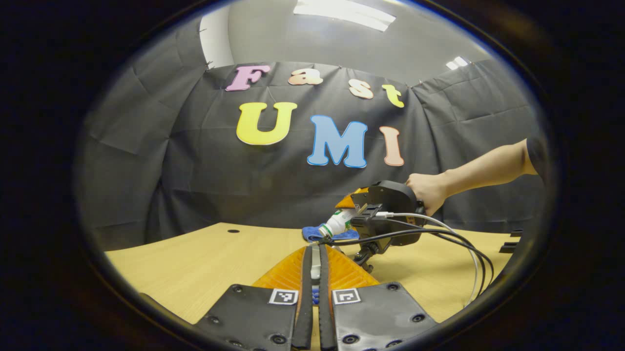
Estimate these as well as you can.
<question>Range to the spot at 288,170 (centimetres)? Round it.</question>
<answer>82 centimetres</answer>
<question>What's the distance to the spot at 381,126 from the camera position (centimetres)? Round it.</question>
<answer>92 centimetres</answer>
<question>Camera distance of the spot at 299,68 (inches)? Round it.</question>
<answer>36 inches</answer>
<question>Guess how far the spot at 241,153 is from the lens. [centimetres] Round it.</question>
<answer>78 centimetres</answer>
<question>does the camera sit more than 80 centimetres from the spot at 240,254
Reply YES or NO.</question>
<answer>NO</answer>
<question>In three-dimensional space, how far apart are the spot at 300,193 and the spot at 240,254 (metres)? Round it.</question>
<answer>0.49 metres</answer>
